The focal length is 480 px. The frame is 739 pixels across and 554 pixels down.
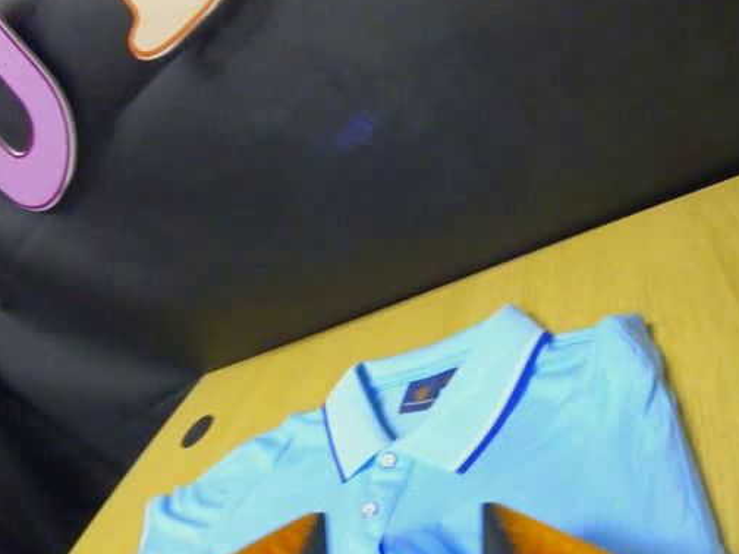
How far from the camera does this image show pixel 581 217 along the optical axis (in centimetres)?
35.0

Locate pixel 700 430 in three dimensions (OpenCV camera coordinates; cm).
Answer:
(14.1, 7.2, 15.3)

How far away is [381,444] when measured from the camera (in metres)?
0.276

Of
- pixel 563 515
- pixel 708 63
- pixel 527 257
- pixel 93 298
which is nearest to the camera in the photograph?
pixel 563 515

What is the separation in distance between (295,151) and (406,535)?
32.6cm

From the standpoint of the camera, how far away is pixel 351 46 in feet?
1.014

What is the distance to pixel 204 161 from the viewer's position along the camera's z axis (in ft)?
1.298

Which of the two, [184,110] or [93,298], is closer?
[184,110]

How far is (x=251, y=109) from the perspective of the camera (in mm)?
357

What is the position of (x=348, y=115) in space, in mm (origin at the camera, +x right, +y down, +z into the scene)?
(-18, -143, 344)

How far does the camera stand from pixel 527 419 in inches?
9.12

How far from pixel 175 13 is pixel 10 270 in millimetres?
500

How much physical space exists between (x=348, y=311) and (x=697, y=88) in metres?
0.394

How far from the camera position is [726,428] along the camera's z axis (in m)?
0.144

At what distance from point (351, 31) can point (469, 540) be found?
1.204ft

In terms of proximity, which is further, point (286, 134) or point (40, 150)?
point (40, 150)

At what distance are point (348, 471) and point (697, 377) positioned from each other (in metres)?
0.214

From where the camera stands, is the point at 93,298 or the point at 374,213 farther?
the point at 93,298

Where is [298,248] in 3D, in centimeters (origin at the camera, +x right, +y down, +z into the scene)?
(-6.7, -3.1, 43.6)

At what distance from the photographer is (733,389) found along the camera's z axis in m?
0.156

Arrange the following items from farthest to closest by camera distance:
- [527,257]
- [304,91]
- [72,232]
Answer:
[72,232] → [527,257] → [304,91]

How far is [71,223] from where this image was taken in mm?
475

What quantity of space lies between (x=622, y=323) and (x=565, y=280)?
11.1 centimetres
